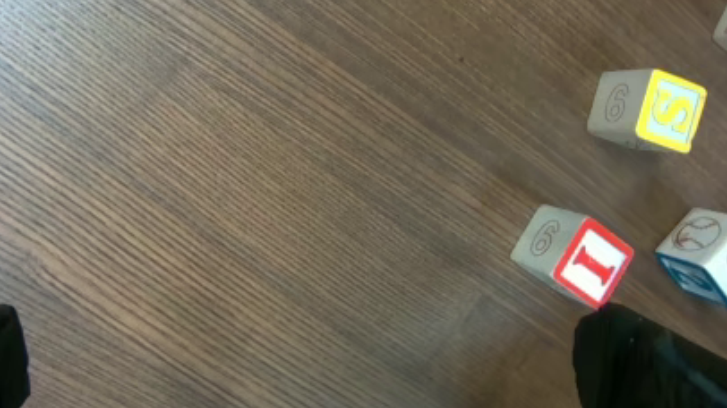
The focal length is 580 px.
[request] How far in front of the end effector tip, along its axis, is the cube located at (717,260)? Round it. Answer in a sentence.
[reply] The cube located at (717,260) is 5 inches ahead.
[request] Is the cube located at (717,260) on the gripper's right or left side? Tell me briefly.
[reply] Right for the cube located at (717,260).
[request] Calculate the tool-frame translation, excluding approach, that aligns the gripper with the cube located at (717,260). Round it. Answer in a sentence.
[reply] Shift 7 inches to the right and 4 inches down.
